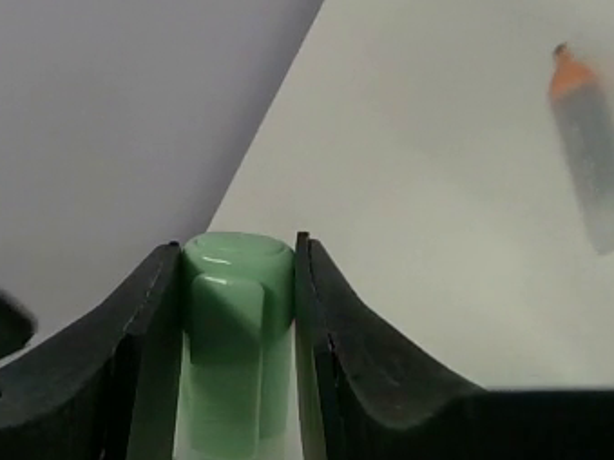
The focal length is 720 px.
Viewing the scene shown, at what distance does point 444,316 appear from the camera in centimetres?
36.8

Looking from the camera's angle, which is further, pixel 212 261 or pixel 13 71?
pixel 13 71

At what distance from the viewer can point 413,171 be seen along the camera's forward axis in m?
0.410

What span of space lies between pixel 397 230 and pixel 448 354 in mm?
80

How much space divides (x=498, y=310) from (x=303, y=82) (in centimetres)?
25.9

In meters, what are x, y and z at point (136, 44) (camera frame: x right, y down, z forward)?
(-0.130, -0.141, 0.530)

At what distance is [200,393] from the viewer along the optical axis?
147 millimetres

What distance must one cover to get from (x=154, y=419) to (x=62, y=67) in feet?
1.542

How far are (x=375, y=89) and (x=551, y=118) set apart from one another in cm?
14.2

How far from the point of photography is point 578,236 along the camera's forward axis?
0.316m

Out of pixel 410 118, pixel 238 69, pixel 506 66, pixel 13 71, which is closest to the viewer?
pixel 506 66

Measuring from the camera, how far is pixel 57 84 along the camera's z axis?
523 mm

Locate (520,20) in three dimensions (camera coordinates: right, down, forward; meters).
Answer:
(0.112, -0.109, 0.372)

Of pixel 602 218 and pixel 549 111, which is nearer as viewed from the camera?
pixel 602 218

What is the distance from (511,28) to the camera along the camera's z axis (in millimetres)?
377

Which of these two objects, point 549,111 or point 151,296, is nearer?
point 151,296

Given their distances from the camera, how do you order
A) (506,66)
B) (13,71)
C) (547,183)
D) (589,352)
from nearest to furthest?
(589,352) < (547,183) < (506,66) < (13,71)

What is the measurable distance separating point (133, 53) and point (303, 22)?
14.0cm

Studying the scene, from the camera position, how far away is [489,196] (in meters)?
0.361

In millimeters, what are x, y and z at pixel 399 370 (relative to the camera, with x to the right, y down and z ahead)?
(10, 16, 85)

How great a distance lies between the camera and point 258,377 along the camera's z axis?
145 mm

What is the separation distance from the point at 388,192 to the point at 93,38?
25.6 cm

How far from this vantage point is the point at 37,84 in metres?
0.518
